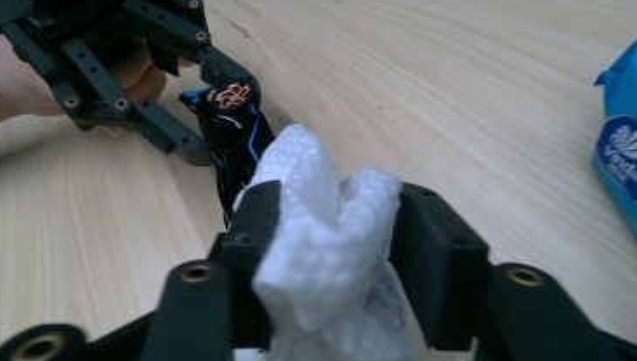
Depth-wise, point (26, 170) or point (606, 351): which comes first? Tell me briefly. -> Pretty sure it's point (606, 351).
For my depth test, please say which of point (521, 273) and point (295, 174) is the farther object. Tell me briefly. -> Point (295, 174) is further.
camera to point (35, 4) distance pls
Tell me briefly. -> 175 millimetres or so.
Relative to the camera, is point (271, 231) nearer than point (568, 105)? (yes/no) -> Yes
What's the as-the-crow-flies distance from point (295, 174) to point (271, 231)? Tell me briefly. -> Close to 22 millimetres.
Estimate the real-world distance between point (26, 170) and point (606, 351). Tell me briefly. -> Around 368 millimetres, point to point.
